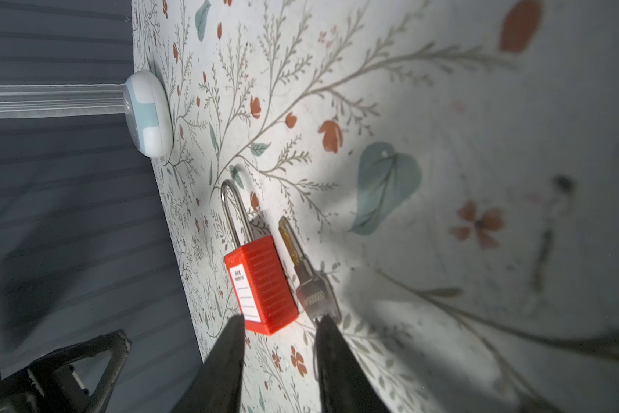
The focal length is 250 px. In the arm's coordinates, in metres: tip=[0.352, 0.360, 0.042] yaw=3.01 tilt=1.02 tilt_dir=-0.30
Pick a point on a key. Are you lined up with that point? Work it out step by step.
Key: pixel (314, 292)
Going straight down, the gripper lands at: (332, 300)
Gap right in the picture ≈ -0.012 m
Gap up in the picture ≈ -0.005 m, after correcting for the viewing angle (in raw pixels, the point is above the landing spot)
Picture right, in the arm's axes = (cos(yaw), sin(yaw)) = (cos(3.01), sin(3.01)) = (-0.991, 0.131)
Picture up, in the arm's axes = (-sin(yaw), cos(yaw)) = (-0.131, -0.991)
Move = gap right × picture right + gap up × picture up = -0.012 × (-0.991, 0.131) + (-0.005) × (-0.131, -0.991) = (0.013, 0.003) m
New position = tip + move = (0.352, 0.360) + (0.013, 0.003) = (0.365, 0.363) m
Distance to move = √(0.013² + 0.003²) = 0.013 m
Lined up (within 0.02 m)? 0.013 < 0.02, so yes
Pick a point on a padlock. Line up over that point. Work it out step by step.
Padlock: pixel (253, 263)
Going straight down, the gripper lands at: (332, 300)
Gap right in the picture ≈ -0.042 m
Gap up in the picture ≈ -0.001 m
Picture right, in the arm's axes = (cos(yaw), sin(yaw)) = (cos(3.01), sin(3.01)) = (-0.991, 0.131)
Picture up, in the arm's axes = (-sin(yaw), cos(yaw)) = (-0.131, -0.991)
Move = gap right × picture right + gap up × picture up = -0.042 × (-0.991, 0.131) + (-0.001) × (-0.131, -0.991) = (0.042, -0.005) m
New position = tip + move = (0.352, 0.360) + (0.042, -0.005) = (0.394, 0.355) m
Distance to move = √(0.042² + (-0.005)²) = 0.042 m
Lined up already (within 0.02 m)? 0.042 ≥ 0.02, so no
